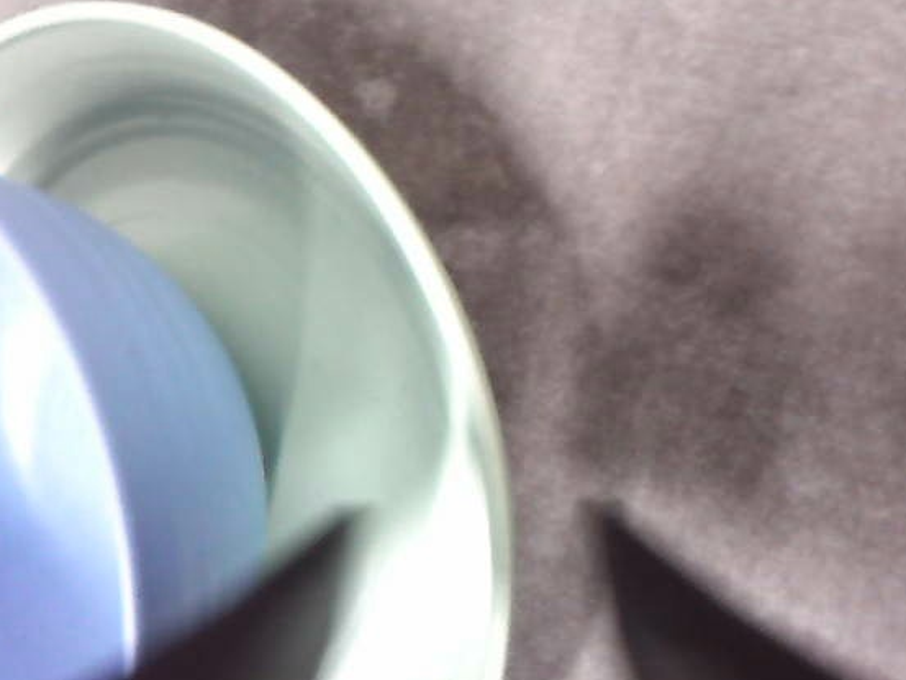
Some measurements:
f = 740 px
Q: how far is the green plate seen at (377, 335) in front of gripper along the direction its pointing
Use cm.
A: 3.8 centimetres
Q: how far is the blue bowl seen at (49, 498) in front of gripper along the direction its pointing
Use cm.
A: 4.8 centimetres
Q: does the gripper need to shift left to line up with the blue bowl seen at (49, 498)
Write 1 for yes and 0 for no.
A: 1
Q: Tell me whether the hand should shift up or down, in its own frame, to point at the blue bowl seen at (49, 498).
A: down
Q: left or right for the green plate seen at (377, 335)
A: left
